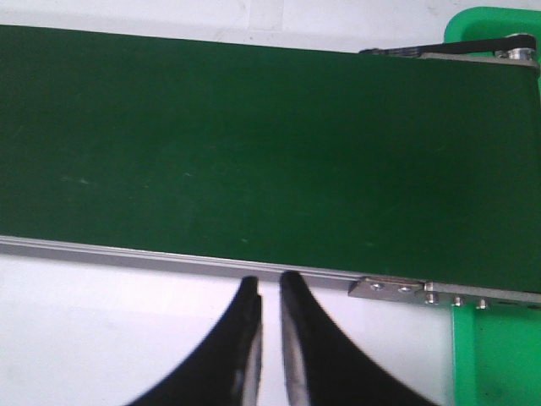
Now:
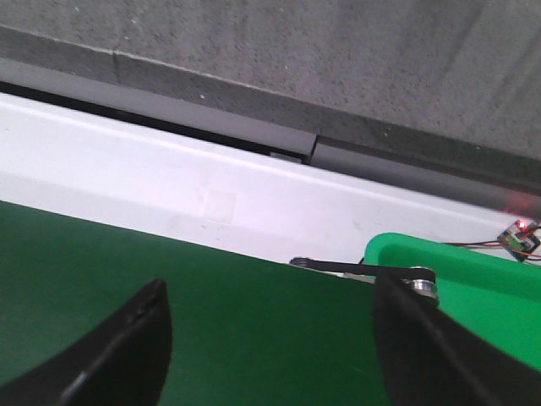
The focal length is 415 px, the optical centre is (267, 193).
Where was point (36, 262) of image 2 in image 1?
[84, 88]
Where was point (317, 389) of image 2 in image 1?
[399, 176]
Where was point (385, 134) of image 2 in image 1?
out of view
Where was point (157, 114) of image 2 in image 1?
out of view
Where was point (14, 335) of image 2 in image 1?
[83, 159]
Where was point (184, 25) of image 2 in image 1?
out of view
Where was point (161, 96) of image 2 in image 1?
out of view
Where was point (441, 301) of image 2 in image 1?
[538, 81]
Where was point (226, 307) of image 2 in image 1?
[290, 108]
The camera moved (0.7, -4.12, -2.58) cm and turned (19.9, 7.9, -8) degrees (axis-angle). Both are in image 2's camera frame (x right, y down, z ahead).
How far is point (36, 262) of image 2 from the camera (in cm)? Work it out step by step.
In image 1: (84, 88)
Lens distortion: small
Without the rotation = (84, 88) rotated by (-19.9, -7.9, 8) degrees = (27, 203)
Disparity in y = 203 - 262 = -59 px
Pixels from centre = 203 - 193 = 10 px
Depth = (focal length * move down - pixels from centre * move ahead) / disparity = (415 * (-4.12) - 10 * (-2.58)) / (-59) = (-1709.8 - (-25.8)) / (-59) = -1684 / (-59) = 28.5 cm
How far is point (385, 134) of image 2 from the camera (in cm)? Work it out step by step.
In image 1: out of view, so can't triangulate
Estimated depth ≈ 43.6 cm
